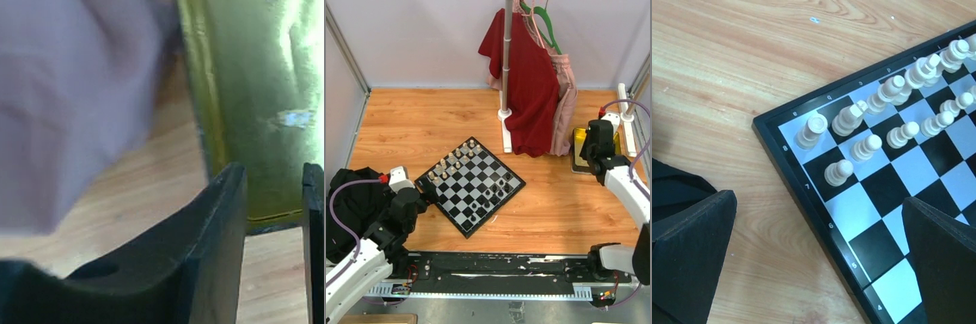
Q: How far from pixel (124, 24) is pixel (128, 267), in mm? Just the number.
A: 188
Q: In this picture, how far from the camera is pixel (36, 97), in mm? Just the number.
A: 226
Q: Q: distance between pixel (294, 121) and pixel (90, 164), in mm? Just the number.
A: 106
Q: camera to pixel (128, 267) longer than camera to pixel (124, 24)? True or false?
A: false
Q: If I'm looking through this camera, how far away is pixel (43, 249), in mm? Just the number.
A: 301
